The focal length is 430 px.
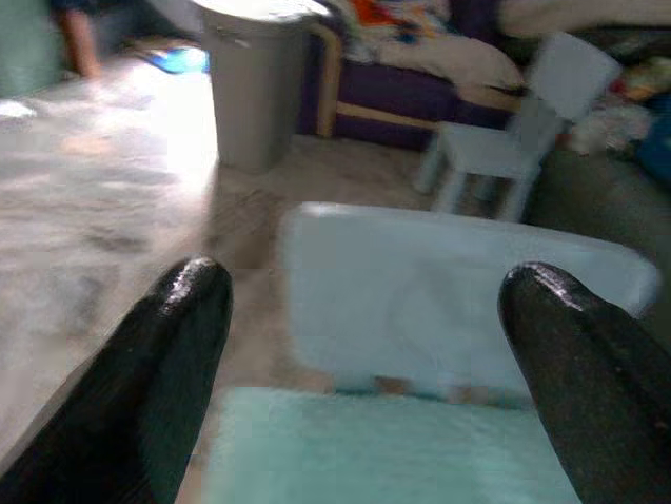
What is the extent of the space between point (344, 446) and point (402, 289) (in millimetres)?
167

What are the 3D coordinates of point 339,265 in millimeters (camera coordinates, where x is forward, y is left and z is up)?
(430, -5, -13)

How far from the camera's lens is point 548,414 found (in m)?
0.08

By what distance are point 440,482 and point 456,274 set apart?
0.20 m

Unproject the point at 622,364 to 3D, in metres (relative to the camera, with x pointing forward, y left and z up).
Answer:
(0.065, -0.045, -0.017)

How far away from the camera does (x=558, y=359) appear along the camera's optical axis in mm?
78

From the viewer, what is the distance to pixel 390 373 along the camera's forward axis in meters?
0.50

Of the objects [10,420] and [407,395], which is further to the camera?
[10,420]

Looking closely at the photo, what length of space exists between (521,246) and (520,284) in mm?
358

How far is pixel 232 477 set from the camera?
16.19 inches

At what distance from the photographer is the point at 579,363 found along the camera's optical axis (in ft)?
0.24

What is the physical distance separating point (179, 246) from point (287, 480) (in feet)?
3.40

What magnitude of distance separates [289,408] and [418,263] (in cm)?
21.0

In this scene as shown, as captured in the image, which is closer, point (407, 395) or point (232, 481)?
point (232, 481)

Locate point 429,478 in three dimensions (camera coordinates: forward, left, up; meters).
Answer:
(0.405, -0.090, -0.216)

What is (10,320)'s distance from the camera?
103.4 cm

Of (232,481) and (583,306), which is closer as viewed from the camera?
(583,306)

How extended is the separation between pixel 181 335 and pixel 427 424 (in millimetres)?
432

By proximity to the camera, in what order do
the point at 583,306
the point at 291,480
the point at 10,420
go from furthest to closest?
1. the point at 10,420
2. the point at 291,480
3. the point at 583,306

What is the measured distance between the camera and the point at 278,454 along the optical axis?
16.49 inches

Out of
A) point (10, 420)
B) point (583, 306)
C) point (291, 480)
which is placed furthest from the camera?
point (10, 420)

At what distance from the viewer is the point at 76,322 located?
3.458ft

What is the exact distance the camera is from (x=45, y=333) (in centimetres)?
101.8
